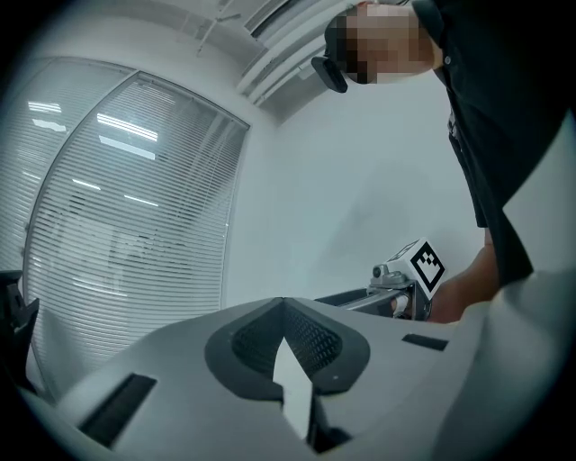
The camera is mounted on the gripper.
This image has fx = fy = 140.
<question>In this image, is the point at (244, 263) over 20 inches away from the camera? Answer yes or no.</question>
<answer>yes</answer>
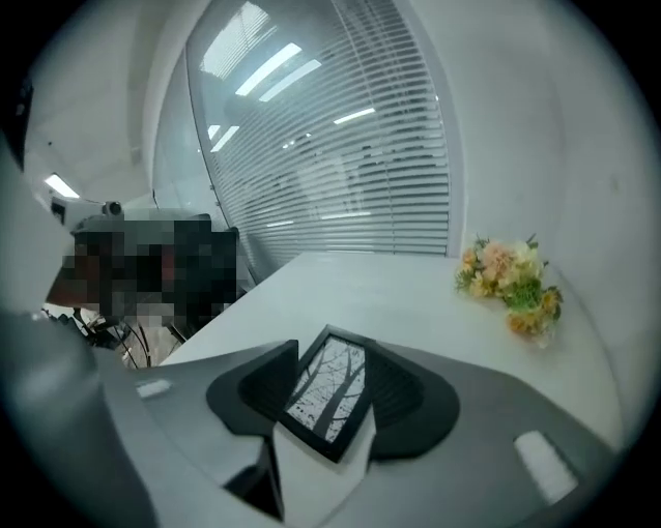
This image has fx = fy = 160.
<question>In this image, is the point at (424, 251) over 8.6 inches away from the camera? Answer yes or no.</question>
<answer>yes</answer>
